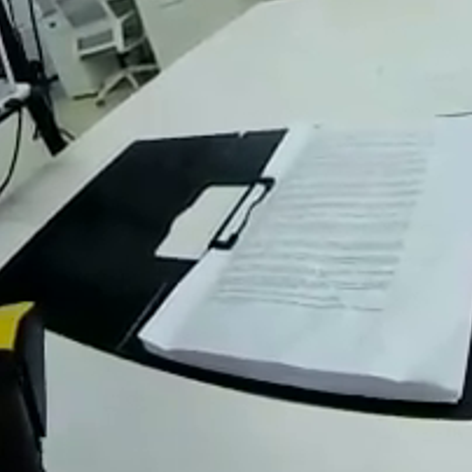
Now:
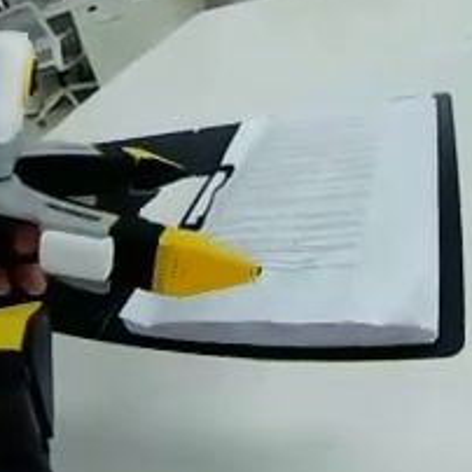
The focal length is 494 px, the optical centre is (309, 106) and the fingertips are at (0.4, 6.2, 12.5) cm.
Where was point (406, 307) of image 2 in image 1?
[430, 362]
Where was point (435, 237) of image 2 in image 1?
out of view
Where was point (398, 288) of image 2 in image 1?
[425, 339]
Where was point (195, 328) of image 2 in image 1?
[214, 358]
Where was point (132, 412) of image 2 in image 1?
[142, 429]
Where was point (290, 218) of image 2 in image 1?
[324, 247]
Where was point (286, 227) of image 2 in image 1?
[317, 257]
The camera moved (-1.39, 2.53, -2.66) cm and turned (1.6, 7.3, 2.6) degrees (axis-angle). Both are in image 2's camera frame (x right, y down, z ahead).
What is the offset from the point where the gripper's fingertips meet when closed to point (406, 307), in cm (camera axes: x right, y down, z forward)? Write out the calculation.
Same point in image 1: (430, 362)
Lens distortion: too large to triangulate
Estimated depth: about 26.3 cm
Right of the camera: about 5.5 cm
Down from the camera: about 11.5 cm
Offset = (right, down, depth) - fingertips = (5.5, 11.5, 26.3) - (0.4, 6.2, 12.5) = (5.1, 5.3, 13.8) cm
If I closed now, would that point be between the fingertips? no
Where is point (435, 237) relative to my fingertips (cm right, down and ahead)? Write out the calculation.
Same point in image 1: out of view, so can't triangulate
Estimated depth: about 31.2 cm
Right of the camera: about 8.4 cm
Down from the camera: about 8.7 cm
Offset = (right, down, depth) - fingertips = (8.4, 8.7, 31.2) - (0.4, 6.2, 12.5) = (8.0, 2.5, 18.7) cm
If I closed now, would that point be between the fingertips? no
